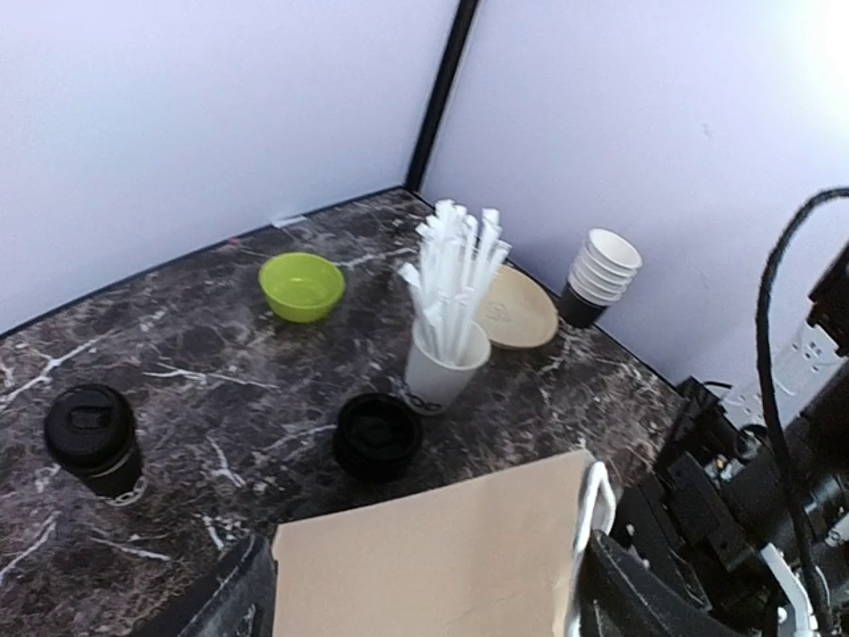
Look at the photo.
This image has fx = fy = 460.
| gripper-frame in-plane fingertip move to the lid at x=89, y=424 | Left: 0.273 m and down: 0.115 m |
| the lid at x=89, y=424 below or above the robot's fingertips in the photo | Above |
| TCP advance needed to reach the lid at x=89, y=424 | 0.180 m |
